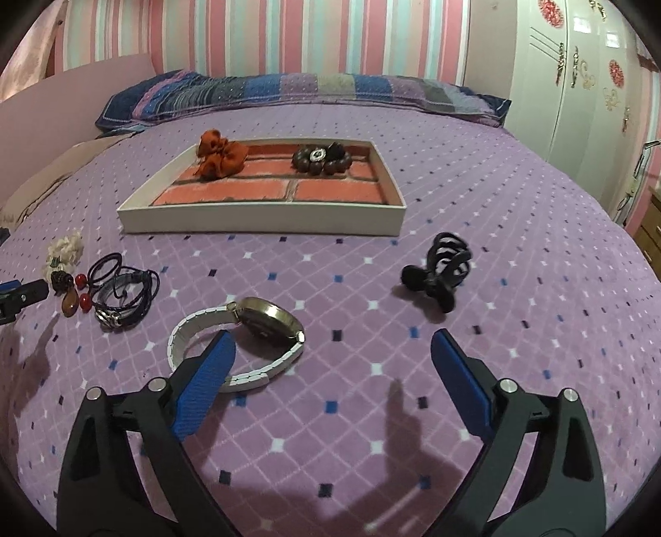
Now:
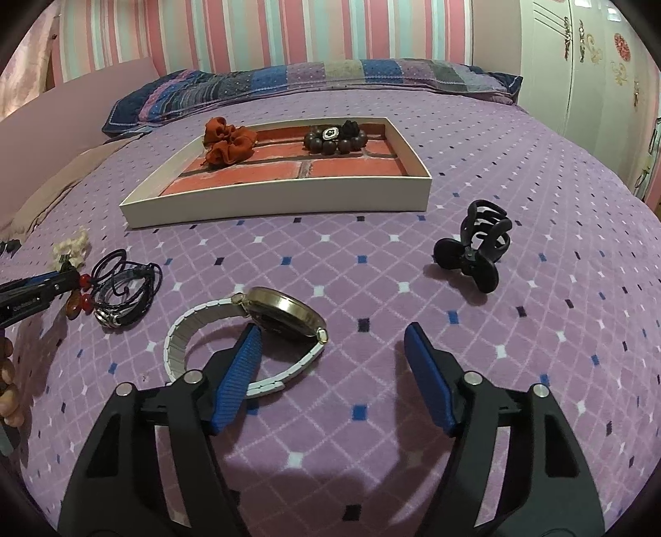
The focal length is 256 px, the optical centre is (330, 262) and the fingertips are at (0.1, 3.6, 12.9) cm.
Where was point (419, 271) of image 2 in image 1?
[387, 291]
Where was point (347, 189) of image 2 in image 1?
[329, 214]
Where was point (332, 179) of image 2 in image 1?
[316, 204]
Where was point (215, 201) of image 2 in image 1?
[208, 216]
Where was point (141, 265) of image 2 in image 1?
[138, 270]
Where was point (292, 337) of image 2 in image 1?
[276, 342]
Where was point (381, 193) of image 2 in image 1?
[359, 219]
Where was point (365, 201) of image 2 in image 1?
[345, 225]
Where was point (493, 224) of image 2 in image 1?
[455, 253]
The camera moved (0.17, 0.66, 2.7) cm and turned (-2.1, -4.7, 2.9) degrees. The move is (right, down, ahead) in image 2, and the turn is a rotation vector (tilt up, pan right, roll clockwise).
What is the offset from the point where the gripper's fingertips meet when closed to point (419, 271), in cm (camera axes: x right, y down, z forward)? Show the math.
Same point in image 1: (387, 291)
Lens distortion: small
Corrected for the turn = (387, 291) rotated by (2.1, 4.7, -2.9) degrees = (410, 279)
Parallax in x = 410 - 419 = -9 px, too small to triangulate
Depth by eye ≈ 16.4 cm
Right of the camera ≈ 6.0 cm
Down from the camera ≈ 0.6 cm
From the fingertips = (right, down, depth) - fingertips = (6.0, 0.6, 16.4) - (0.1, 3.6, 12.9) = (5.9, -3.0, 3.5) cm
Between the fingers? no
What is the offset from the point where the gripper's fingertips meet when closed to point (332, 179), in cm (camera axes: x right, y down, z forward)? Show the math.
Same point in image 1: (316, 204)
Lens distortion: too large to triangulate
Depth by eye ≈ 20.0 cm
Right of the camera ≈ 0.2 cm
Down from the camera ≈ -6.8 cm
From the fingertips = (right, down, depth) - fingertips = (0.2, -6.8, 20.0) - (0.1, 3.6, 12.9) = (0.1, -10.4, 7.1) cm
Between the fingers? no
